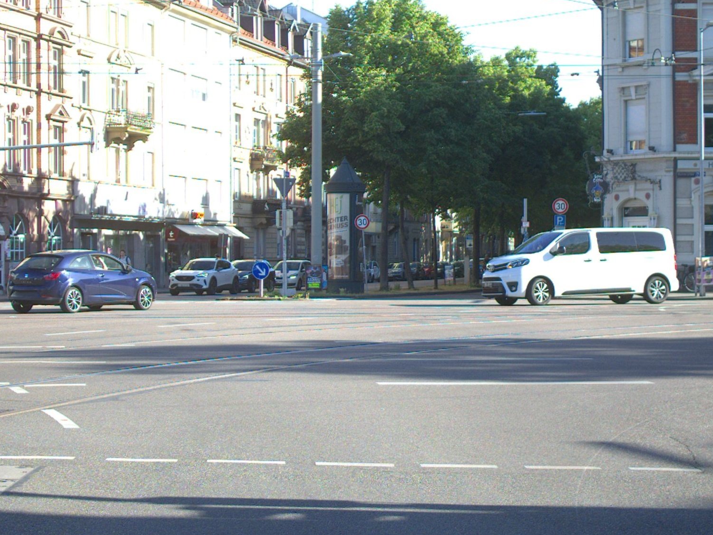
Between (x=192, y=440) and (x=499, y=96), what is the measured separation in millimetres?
58128

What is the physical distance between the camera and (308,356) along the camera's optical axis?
20610mm

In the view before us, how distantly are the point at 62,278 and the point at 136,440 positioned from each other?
78.4 ft

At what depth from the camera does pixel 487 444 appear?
482 inches

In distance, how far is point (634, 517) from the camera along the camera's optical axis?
30.1 ft

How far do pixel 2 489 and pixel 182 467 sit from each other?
161 cm

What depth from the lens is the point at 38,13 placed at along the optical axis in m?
71.8

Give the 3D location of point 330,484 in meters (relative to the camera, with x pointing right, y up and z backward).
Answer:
(-0.16, -1.32, -9.97)

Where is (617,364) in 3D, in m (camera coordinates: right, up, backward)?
(3.18, -1.17, -19.92)

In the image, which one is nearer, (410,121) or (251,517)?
(251,517)

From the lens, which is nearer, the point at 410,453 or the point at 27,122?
the point at 410,453

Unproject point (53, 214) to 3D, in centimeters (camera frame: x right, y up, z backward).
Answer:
(-1366, 235, -7323)

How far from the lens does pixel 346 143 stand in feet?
229

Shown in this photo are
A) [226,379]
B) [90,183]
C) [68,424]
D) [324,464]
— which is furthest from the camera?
[90,183]

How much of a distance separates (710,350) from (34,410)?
11286 millimetres

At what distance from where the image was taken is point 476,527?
878 centimetres

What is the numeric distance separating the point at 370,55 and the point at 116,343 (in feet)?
149

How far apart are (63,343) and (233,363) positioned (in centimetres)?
477

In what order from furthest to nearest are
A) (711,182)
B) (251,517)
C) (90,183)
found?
(90,183)
(711,182)
(251,517)

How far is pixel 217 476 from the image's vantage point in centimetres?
1019

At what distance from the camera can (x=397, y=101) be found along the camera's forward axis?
217 feet

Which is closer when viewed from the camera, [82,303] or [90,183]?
[82,303]

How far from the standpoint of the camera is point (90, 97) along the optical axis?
7664cm
